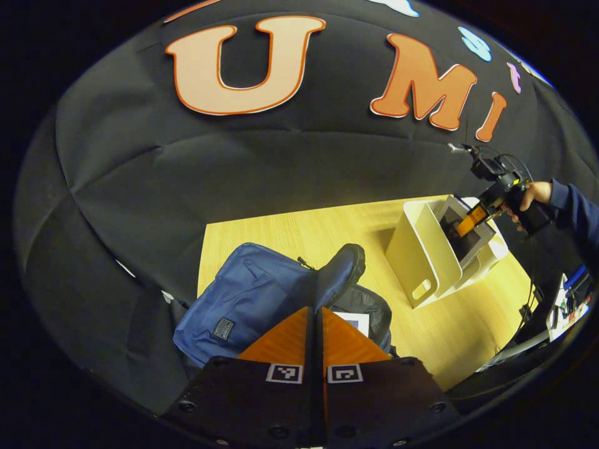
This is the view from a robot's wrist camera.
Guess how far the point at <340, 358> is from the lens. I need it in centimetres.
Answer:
7.4 cm
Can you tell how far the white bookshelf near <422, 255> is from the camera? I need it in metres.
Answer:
0.376 m
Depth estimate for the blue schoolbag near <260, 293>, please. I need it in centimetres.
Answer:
36.1 cm
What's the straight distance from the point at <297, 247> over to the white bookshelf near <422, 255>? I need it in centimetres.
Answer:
34.7 cm
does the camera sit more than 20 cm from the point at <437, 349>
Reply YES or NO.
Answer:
YES
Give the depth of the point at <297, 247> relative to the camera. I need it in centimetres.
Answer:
58.6 cm
